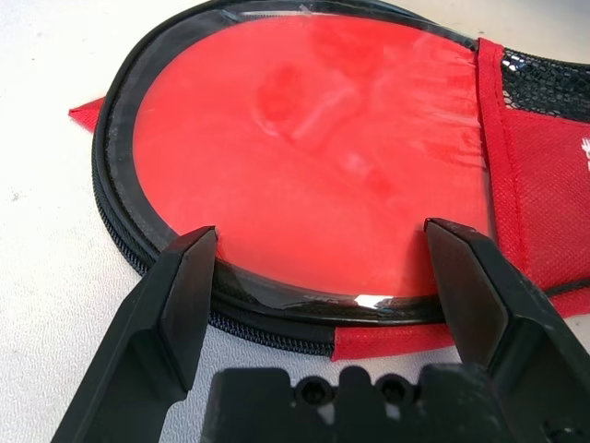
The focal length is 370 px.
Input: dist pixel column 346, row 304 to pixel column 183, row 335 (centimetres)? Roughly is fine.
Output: 5 cm
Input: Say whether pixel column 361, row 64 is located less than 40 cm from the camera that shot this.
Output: Yes
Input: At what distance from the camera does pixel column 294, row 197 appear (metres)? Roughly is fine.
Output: 0.13 m
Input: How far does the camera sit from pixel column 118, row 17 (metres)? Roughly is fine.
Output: 0.20 m
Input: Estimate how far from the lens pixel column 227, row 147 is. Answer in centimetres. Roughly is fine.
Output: 15 cm
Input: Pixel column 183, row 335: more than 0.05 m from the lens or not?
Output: Yes
